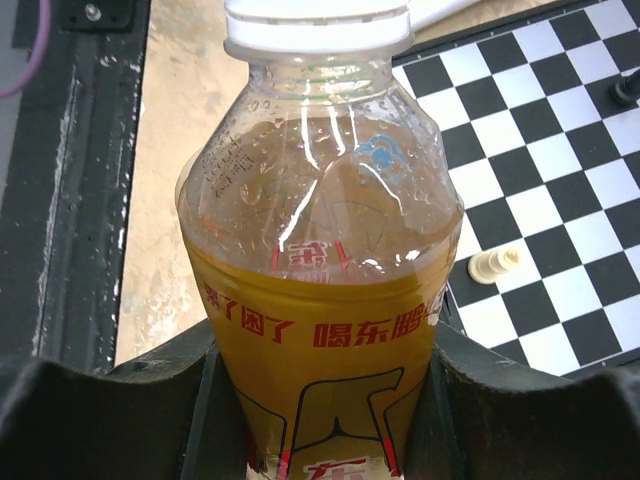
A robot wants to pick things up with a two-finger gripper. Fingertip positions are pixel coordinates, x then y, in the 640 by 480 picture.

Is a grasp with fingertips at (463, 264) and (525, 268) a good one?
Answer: Yes

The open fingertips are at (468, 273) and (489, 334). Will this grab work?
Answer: No

